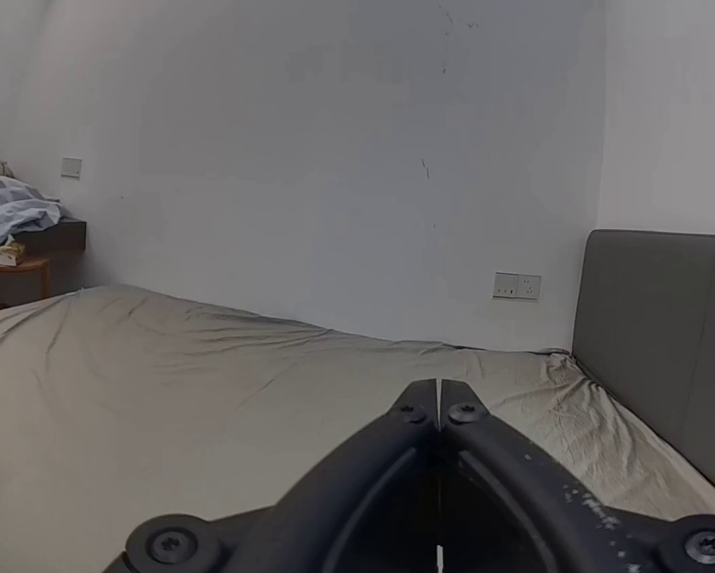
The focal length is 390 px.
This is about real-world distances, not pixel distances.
Tell me the distance between point (314, 546) and point (615, 471).
Answer:
836 mm
If you measured from the camera, would point (505, 306) or point (604, 415) be closer?
Answer:
point (604, 415)
Could you tell me how far apart point (505, 306) and point (546, 419) really are?
Answer:
570 mm
What distance is point (615, 471) from the camera at?
Answer:
620 mm
From where this photo was taken, how far away is point (314, 546)?
Answer:
56 mm
is point (260, 166) behind point (546, 419) depth-wise
(Y/N)
Answer:
Y
